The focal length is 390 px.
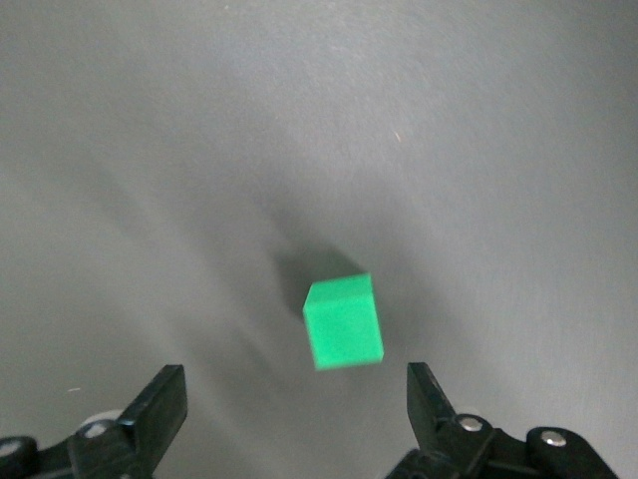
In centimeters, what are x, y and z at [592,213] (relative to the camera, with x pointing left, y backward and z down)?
(-14.2, -20.1, -1.6)

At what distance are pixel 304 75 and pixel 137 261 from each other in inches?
5.67

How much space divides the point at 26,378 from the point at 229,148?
0.685ft

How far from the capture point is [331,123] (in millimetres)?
202

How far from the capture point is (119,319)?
9.41 inches

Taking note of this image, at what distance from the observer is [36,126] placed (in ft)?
0.709

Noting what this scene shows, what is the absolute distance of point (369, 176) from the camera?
8.14 inches

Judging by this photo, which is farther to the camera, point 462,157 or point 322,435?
point 322,435

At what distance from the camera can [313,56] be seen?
19.6 centimetres

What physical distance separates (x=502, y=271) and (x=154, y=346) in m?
0.213

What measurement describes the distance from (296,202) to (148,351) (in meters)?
0.135

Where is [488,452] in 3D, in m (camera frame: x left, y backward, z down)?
(-0.042, -0.096, 0.052)

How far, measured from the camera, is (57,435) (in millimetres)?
263

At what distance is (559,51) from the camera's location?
186mm

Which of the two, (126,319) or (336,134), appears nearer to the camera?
(336,134)

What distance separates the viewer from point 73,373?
0.251 m

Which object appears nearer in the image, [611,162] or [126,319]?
[611,162]

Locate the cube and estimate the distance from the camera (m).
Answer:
(344, 321), 0.189 m
